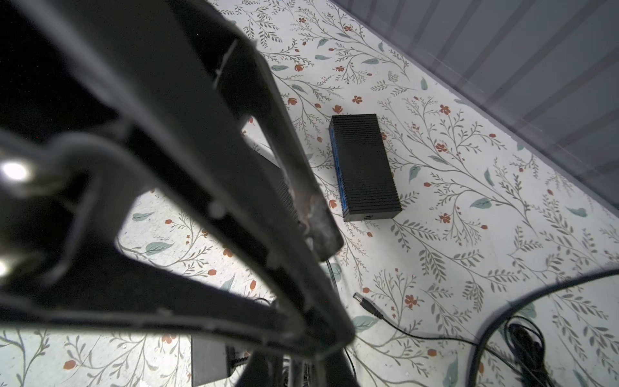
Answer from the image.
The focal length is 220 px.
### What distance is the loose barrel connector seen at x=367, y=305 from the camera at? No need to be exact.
Approx. 24 cm.

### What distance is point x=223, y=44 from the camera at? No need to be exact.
Approx. 7 cm.

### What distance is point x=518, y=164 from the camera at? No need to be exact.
Approx. 32 cm.

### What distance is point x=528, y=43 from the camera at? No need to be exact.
Approx. 31 cm.

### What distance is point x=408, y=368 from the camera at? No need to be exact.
Approx. 22 cm.

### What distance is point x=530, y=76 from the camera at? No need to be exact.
Approx. 32 cm.

